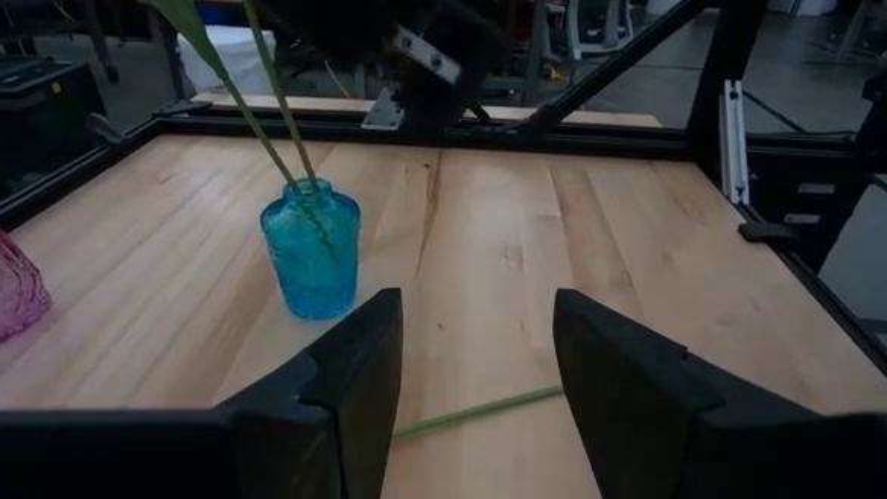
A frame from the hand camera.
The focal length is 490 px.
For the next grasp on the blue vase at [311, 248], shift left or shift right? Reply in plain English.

To grasp the blue vase at [311, 248], the jaws have to slide left.

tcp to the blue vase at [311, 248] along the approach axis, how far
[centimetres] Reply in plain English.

In the pointing direction, the distance still to close between the jaws and the blue vase at [311, 248] is 20.8 centimetres.

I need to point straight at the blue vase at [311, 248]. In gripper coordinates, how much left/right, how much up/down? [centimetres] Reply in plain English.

To center the blue vase at [311, 248] on the tool axis, the gripper moves 9.7 centimetres to the left and 6.9 centimetres down.

